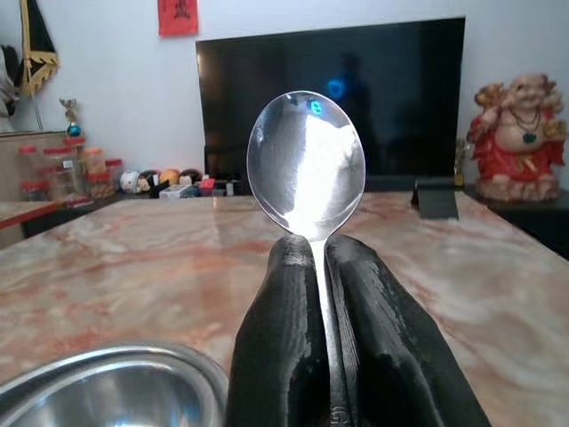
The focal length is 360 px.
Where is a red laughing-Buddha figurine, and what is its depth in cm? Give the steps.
Location: (517, 133)
Opposite edges: (512, 82), (523, 201)
Size in the image = √((523 - 512)² + (201 - 82)²) = 120 px
Actual size ≈ 45.1 cm
Distance = focal length × actual size / size in the image = 360 × 45.1 / 120 = 135.3 cm
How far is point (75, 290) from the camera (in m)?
0.454
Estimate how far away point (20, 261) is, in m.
0.574
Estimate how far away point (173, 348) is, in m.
0.247
